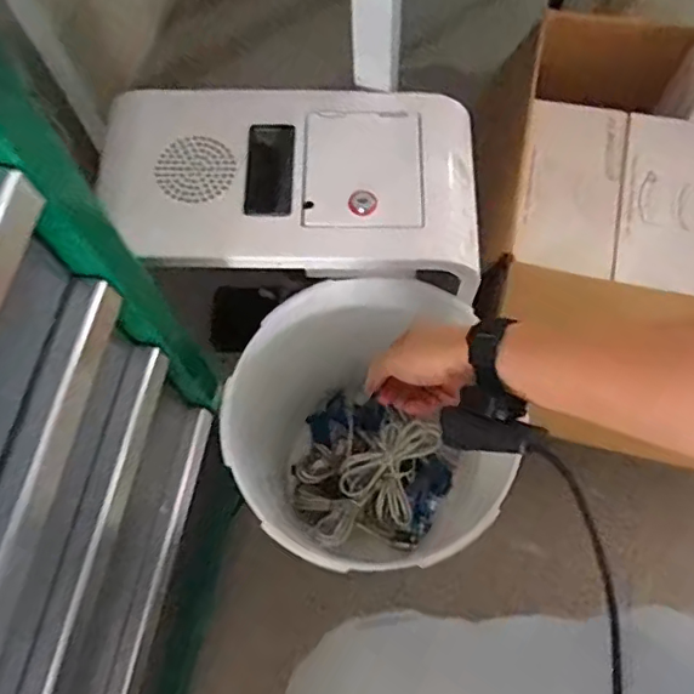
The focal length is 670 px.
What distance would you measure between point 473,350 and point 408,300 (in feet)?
0.97

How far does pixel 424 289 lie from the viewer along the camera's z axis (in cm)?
75.1

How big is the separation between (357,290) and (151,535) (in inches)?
13.47

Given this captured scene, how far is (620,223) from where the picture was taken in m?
0.86

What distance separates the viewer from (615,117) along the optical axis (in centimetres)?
90.3

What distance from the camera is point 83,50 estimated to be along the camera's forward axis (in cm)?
128.8

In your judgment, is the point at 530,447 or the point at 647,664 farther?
the point at 530,447

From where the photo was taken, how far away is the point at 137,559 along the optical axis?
0.67 m

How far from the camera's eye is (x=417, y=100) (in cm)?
70.8

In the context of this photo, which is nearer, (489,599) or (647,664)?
(647,664)

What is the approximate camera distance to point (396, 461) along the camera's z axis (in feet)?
2.84

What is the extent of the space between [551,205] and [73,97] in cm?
65.4

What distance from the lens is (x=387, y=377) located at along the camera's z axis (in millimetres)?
555

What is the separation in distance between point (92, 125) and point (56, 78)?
8.7 centimetres

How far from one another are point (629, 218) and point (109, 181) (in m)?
0.63

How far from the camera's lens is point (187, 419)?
69.0 cm

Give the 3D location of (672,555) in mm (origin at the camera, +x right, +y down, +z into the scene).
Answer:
(447, 286, 926)

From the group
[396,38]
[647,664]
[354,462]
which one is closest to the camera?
[647,664]

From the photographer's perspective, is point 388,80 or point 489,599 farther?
point 489,599

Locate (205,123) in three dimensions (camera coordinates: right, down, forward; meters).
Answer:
(-0.146, -0.230, 0.694)

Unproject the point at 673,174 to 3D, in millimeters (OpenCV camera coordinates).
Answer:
(410, -217, 845)

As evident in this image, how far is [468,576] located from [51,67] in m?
0.87

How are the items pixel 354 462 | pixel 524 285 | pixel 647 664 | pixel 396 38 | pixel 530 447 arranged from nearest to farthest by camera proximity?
pixel 647 664 → pixel 530 447 → pixel 396 38 → pixel 524 285 → pixel 354 462
